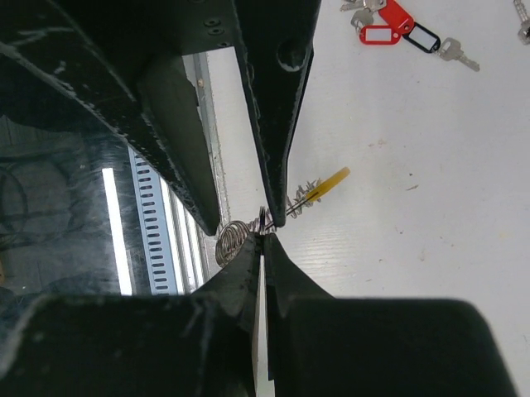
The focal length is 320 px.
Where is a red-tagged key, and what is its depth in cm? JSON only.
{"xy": [374, 35], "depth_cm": 38.2}
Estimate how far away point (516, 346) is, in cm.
39.2
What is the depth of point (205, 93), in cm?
41.6
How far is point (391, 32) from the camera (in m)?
0.380
